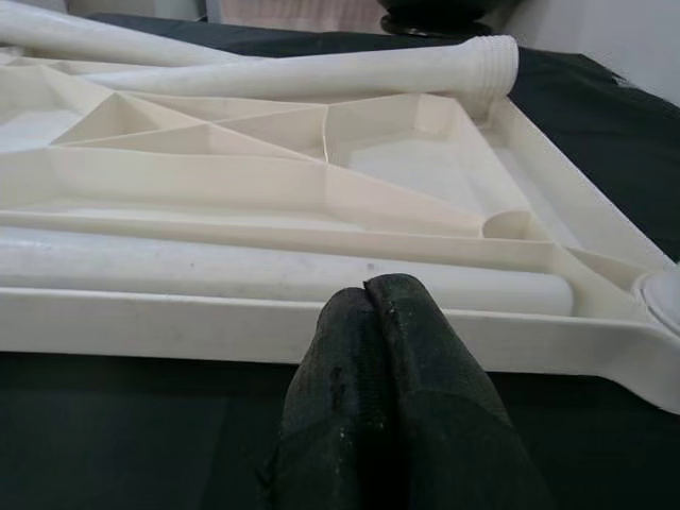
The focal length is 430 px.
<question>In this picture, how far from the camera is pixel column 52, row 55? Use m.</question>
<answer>0.37</answer>
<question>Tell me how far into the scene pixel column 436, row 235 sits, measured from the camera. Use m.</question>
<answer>0.19</answer>
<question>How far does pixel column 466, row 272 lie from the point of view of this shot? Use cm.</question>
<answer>18</answer>
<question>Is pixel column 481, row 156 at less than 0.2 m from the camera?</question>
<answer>no</answer>
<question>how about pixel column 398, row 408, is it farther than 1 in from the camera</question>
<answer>yes</answer>
